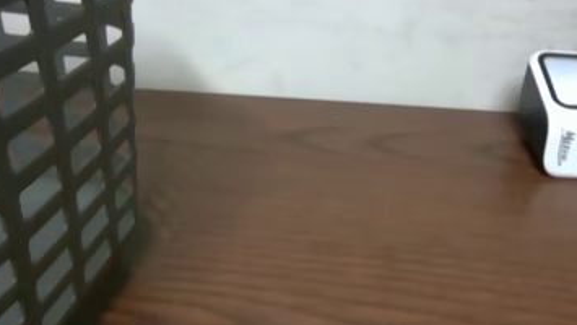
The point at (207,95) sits 63.3 cm from the camera.
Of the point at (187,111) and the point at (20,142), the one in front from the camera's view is the point at (20,142).
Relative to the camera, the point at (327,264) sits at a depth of 37.0 cm.
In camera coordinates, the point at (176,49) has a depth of 62.4 cm.
